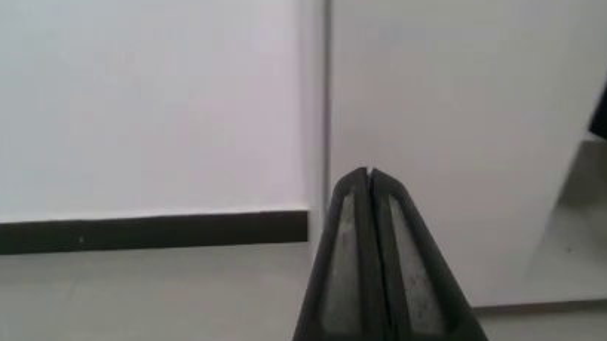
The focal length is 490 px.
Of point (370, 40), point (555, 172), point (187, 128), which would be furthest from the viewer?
point (187, 128)

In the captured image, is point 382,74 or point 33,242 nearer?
point 382,74

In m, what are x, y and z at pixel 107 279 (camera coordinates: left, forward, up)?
(0.270, 0.669, -0.151)

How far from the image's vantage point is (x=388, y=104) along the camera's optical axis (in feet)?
1.155

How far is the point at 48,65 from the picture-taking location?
559mm

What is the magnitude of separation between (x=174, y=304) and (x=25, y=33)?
36.3 cm

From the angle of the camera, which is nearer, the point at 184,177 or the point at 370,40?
the point at 370,40

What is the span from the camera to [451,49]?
1.082ft

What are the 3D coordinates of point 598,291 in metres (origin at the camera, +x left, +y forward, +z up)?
(-0.346, 0.535, -0.141)

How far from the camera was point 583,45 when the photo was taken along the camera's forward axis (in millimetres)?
333

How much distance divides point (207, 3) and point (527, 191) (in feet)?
1.232

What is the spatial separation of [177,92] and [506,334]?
518 mm

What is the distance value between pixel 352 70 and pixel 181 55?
288 mm

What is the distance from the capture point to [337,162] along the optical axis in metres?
0.379

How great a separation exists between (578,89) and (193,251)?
53.3cm

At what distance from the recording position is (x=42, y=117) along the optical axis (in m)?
0.592

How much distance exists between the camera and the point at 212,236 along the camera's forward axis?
2.253ft

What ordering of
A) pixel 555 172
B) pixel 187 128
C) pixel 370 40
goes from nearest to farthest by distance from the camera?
pixel 370 40 < pixel 555 172 < pixel 187 128

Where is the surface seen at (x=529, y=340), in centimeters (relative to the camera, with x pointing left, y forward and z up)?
(-29.8, 60.6, -22.4)

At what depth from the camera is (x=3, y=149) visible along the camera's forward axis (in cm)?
61.2

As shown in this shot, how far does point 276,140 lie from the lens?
0.620 metres

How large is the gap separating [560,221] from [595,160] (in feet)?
0.422
